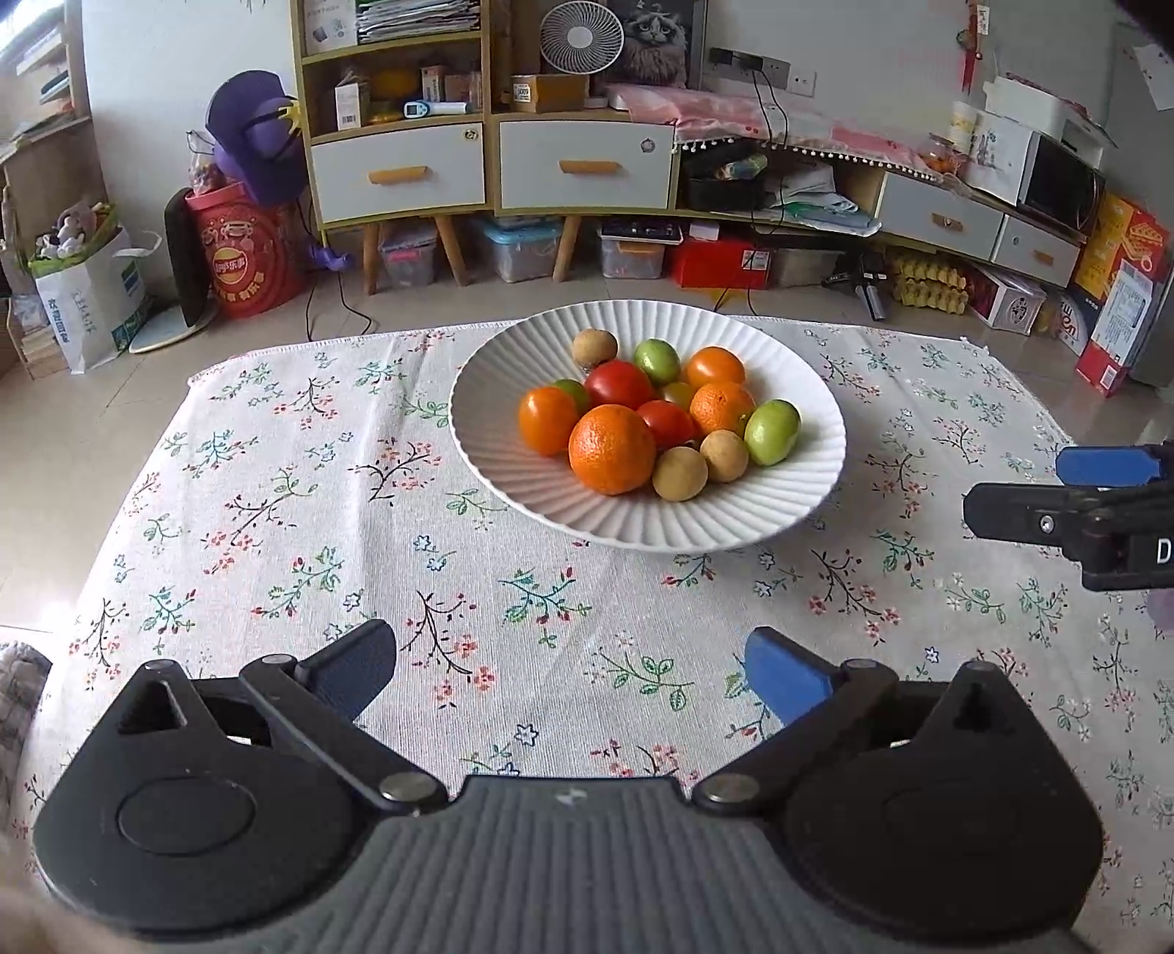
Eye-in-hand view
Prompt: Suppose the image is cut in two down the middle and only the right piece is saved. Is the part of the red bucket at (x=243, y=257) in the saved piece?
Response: No

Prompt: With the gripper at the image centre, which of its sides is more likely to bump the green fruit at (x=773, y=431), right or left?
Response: Right

